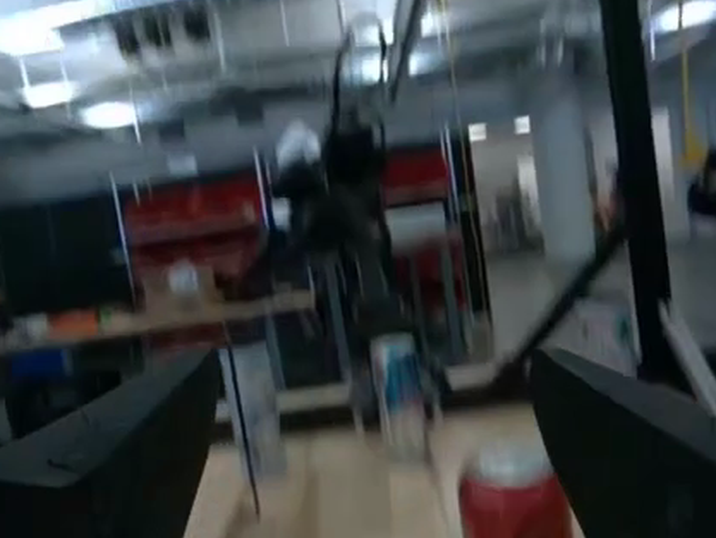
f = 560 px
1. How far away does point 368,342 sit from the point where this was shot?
About 2.3 ft.
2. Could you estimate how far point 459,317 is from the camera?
About 11.2 ft.
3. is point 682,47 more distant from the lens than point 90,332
Yes.
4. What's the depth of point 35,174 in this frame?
About 12.7 ft.
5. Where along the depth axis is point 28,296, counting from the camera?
About 12.3 ft.
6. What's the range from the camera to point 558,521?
About 1.0 ft.
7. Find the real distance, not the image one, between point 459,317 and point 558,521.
About 10.4 ft.
